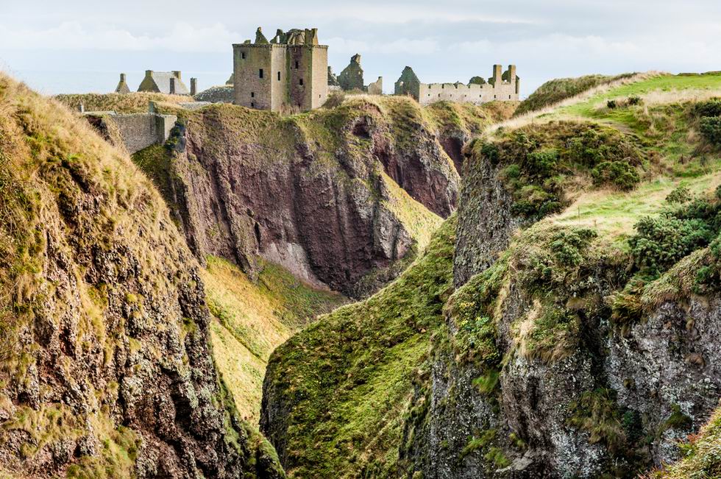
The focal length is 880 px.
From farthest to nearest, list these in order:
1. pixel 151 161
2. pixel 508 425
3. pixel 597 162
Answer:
pixel 151 161 → pixel 597 162 → pixel 508 425

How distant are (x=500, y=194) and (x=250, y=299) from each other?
41.6 meters

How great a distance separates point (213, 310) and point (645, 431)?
150 ft

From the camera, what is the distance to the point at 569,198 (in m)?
33.2

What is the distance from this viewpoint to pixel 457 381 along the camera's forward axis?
29.7 m

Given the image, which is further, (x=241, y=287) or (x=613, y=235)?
(x=241, y=287)

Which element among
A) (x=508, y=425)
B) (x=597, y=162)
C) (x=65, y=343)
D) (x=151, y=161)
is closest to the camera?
(x=65, y=343)

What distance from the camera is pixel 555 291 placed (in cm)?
2680

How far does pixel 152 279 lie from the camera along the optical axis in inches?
1058

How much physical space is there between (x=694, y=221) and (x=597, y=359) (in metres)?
5.52

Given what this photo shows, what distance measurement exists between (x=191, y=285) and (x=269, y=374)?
20831mm

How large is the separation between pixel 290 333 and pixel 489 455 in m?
47.2

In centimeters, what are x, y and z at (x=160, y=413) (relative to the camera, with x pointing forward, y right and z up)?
(2622, -594, -519)

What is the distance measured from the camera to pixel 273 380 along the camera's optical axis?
158ft

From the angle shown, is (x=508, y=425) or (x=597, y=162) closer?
(x=508, y=425)

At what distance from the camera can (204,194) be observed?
254 feet

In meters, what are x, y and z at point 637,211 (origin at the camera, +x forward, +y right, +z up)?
(29.78, 9.36, 0.94)

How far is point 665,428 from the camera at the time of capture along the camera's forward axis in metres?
22.9

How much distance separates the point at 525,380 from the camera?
2575 centimetres

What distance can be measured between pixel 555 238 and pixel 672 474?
467 inches

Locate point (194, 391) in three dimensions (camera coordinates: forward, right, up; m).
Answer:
(27.73, -5.22, -4.79)

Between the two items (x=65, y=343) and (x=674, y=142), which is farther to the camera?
(x=674, y=142)

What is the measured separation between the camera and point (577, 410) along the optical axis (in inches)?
980
